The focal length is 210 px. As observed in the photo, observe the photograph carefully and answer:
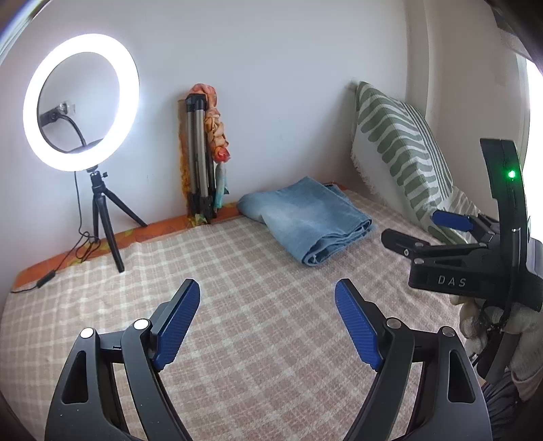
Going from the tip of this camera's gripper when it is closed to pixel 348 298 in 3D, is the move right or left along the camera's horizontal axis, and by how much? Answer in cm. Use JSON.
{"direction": "right", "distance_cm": 3.9}

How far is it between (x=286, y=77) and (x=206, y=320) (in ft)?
1.793

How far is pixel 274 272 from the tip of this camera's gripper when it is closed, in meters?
0.218

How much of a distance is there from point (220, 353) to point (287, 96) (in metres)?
0.561

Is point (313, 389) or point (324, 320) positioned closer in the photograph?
point (313, 389)

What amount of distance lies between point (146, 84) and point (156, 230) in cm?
31.7

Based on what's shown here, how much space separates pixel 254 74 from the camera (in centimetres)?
39.3

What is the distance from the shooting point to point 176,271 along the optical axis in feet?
1.081

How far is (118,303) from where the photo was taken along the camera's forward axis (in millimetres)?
256

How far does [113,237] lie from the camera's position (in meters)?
0.312

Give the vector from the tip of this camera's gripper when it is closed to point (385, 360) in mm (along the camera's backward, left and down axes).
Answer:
(79, -40, 11)

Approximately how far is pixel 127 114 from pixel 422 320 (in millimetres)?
592

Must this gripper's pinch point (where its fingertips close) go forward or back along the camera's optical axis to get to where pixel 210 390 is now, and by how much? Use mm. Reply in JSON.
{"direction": "forward", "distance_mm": 47}

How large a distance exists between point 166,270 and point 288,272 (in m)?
0.213

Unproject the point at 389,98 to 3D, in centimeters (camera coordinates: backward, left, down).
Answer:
(-56.3, -43.8, -45.2)

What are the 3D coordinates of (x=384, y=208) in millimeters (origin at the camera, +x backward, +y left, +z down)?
(-571, -356, -48)

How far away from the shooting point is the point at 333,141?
2.099 ft

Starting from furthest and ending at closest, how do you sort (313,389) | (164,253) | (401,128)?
1. (401,128)
2. (164,253)
3. (313,389)

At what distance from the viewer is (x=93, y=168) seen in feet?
0.893

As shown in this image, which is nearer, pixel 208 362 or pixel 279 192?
pixel 208 362

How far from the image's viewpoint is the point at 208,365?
205 millimetres

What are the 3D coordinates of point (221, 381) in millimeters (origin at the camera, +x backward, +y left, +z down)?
(-189, 53, 182)

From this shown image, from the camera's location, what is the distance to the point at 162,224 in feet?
1.484

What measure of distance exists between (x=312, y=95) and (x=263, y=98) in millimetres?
161

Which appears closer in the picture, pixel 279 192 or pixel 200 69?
pixel 200 69

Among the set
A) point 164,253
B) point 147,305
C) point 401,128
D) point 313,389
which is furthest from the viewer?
point 401,128

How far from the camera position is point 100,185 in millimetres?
298
